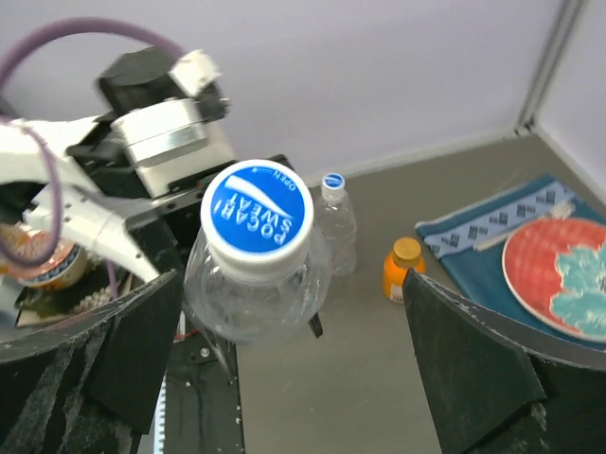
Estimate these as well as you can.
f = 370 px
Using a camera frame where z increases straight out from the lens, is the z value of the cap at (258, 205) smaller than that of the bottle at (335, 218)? yes
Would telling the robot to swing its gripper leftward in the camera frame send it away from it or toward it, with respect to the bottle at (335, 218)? away from it
